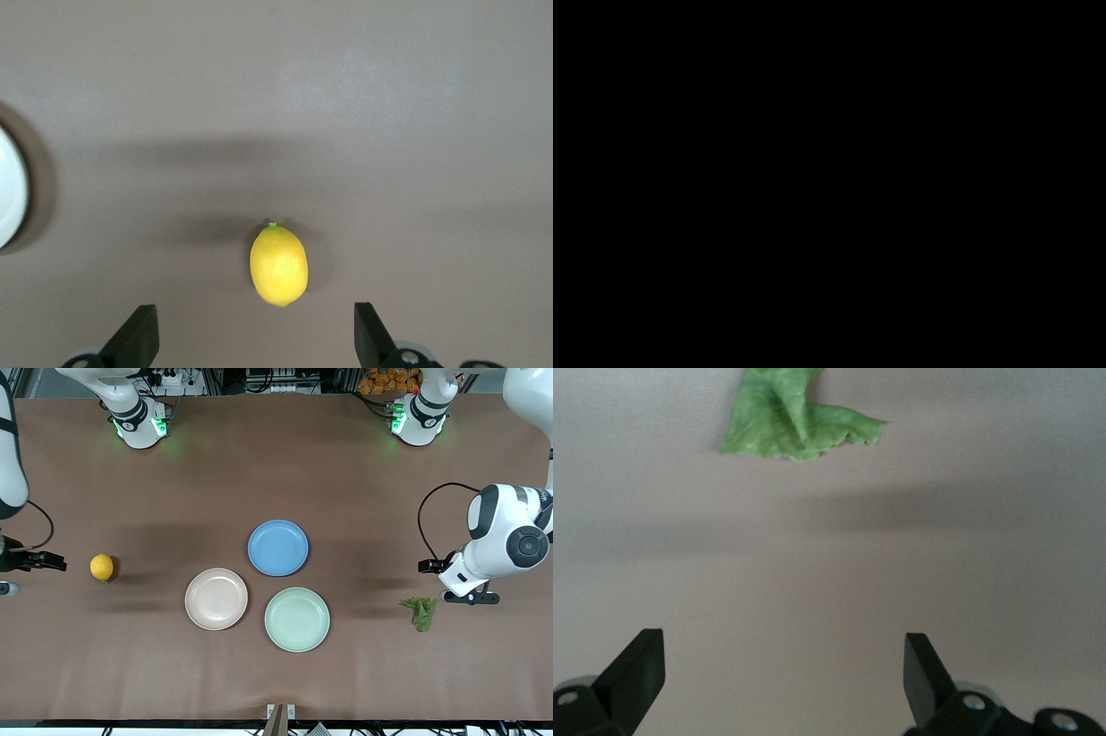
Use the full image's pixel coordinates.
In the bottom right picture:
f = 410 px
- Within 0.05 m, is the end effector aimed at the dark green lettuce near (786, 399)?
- no
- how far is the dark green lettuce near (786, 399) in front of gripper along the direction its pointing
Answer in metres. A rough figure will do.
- approx. 0.11 m
